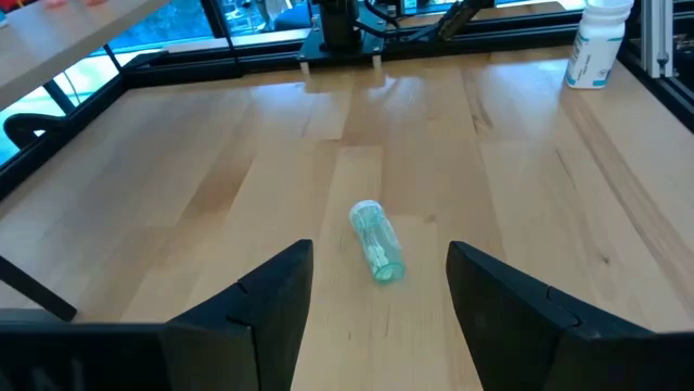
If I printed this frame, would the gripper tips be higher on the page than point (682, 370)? yes
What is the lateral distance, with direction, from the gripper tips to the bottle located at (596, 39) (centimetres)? 23.9 cm to the right
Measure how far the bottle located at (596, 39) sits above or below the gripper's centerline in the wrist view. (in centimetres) 8.7 cm up
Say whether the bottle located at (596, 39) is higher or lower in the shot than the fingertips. higher
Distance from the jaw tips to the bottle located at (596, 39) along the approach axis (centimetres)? around 29.1 cm
